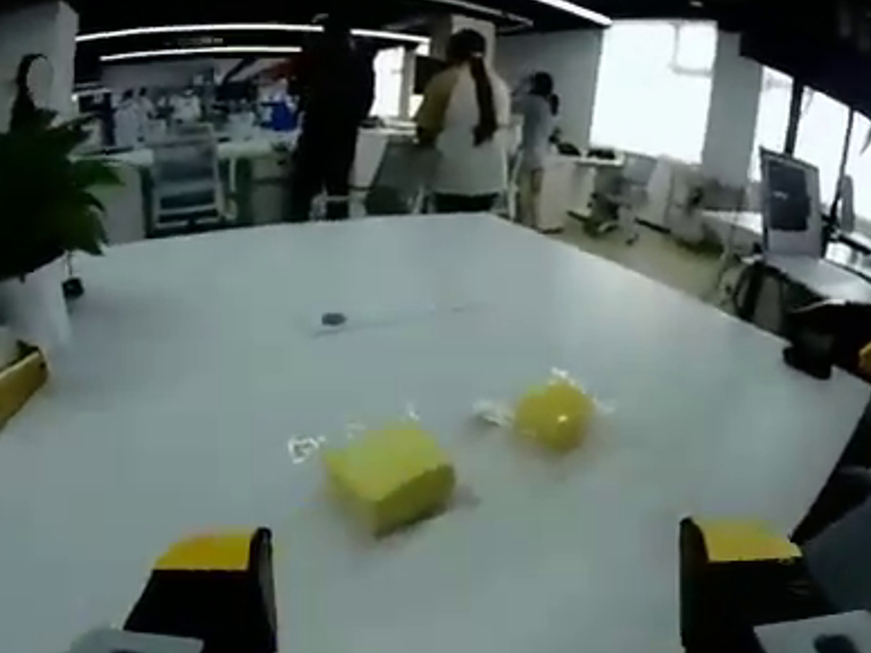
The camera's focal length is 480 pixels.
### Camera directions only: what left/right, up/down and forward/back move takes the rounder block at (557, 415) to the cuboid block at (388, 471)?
14.7 cm left, 2.2 cm down, 10.3 cm back

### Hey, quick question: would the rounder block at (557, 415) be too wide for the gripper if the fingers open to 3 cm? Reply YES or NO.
YES

